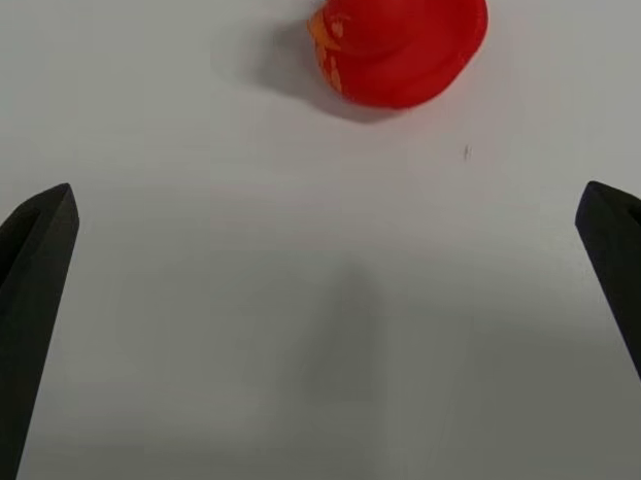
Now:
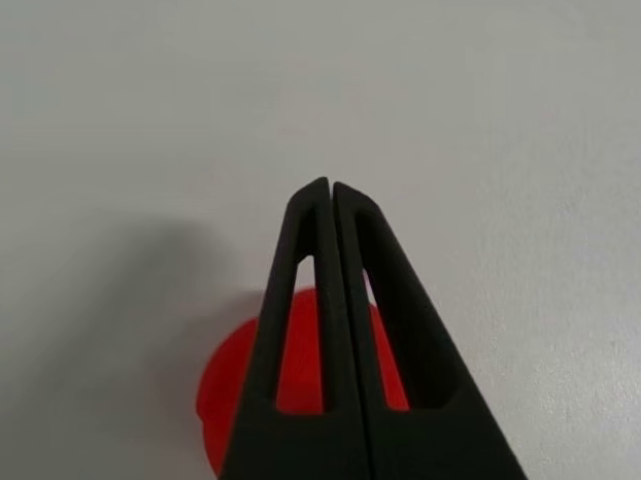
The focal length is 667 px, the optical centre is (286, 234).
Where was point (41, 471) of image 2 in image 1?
[175, 194]
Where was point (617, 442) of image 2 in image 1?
[633, 172]
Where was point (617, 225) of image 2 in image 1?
[631, 9]
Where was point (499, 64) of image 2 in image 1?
out of view
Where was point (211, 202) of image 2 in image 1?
[300, 2]
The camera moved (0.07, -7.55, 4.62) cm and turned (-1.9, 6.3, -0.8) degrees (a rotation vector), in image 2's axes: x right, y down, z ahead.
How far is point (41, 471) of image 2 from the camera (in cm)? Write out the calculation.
Match in image 1: (175, 194)
Lens distortion: small
Without the rotation = (175, 194) rotated by (1.9, -6.3, 0.8) degrees = (98, 168)
Shift in y = 168 - 471 = -303 px
Pixels from centre = 168 - 234 = -66 px
Depth = (focal length · move down - pixels from centre · move ahead) / shift = (667 · (-7.55) - (-66) · 4.62) / (-303) = (-5035.85 - (-304.92)) / (-303) = -4730.93 / (-303) = 15.6 cm
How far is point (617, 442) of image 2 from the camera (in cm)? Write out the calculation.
Match in image 1: (633, 172)
Lens distortion: small
Without the rotation = (633, 172) rotated by (1.9, -6.3, 0.8) degrees = (546, 157)
Shift in y = 157 - 442 = -285 px
Pixels from centre = 157 - 234 = -77 px
Depth = (focal length · move down - pixels from centre · move ahead) / shift = (667 · (-7.55) - (-77) · 4.62) / (-285) = (-5035.85 - (-355.74)) / (-285) = -4680.11 / (-285) = 16.4 cm
